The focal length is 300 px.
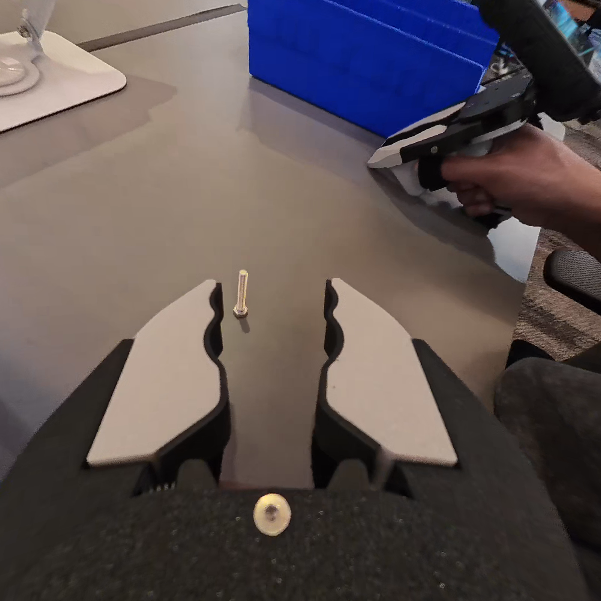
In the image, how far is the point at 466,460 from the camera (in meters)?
0.06

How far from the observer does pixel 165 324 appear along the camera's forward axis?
9.4 cm

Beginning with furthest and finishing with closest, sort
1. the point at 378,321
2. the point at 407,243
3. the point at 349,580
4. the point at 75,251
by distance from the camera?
the point at 407,243 > the point at 75,251 > the point at 378,321 > the point at 349,580

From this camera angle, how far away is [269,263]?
0.26m

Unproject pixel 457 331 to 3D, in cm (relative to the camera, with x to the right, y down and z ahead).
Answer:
(13.0, 2.7, 26.5)

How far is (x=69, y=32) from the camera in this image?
0.38 m

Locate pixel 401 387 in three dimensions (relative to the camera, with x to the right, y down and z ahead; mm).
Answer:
(25, 22, 78)

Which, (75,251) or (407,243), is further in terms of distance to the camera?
(407,243)

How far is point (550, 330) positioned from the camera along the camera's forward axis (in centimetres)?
132.9

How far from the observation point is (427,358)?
0.09m

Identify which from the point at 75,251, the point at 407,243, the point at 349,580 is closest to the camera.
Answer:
the point at 349,580

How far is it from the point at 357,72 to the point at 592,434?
1.322 feet

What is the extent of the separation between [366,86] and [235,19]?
32.9cm

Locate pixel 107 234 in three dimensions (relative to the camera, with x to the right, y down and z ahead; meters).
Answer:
(-0.159, -0.054, 0.236)

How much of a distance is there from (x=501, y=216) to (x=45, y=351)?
0.42 m

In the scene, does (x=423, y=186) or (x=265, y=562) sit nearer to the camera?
(x=265, y=562)

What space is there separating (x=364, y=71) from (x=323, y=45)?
56mm

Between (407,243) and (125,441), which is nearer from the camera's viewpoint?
(125,441)

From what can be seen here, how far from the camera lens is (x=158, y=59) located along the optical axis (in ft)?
1.30

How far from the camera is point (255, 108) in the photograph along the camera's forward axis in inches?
15.04

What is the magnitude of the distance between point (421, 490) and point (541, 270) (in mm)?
1838

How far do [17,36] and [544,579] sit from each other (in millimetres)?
608

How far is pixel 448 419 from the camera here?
0.07 metres
